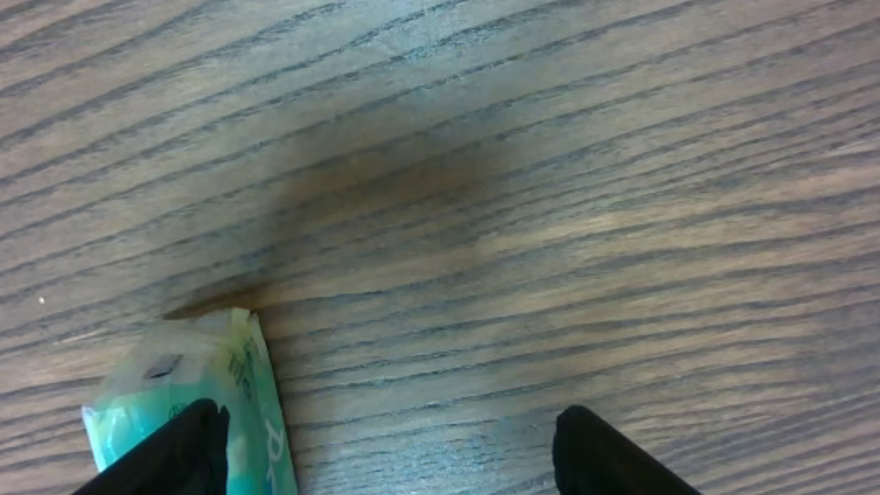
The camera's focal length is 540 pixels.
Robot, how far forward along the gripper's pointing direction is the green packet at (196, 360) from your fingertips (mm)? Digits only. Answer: 20
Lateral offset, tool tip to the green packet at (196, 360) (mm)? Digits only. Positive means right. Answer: -44
